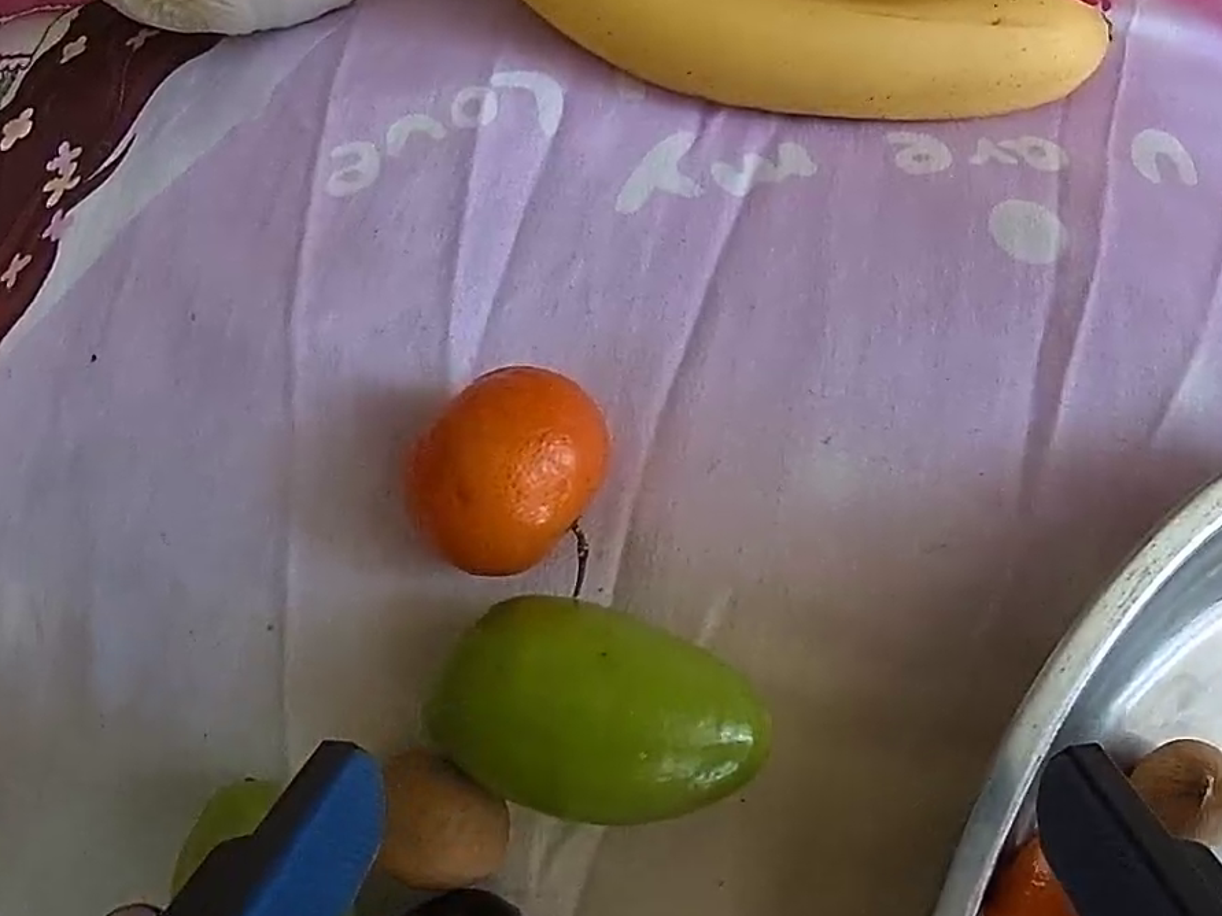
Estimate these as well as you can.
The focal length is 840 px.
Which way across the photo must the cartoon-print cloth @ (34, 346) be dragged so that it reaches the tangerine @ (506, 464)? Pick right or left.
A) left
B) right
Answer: B
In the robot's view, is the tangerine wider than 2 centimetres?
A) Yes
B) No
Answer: A
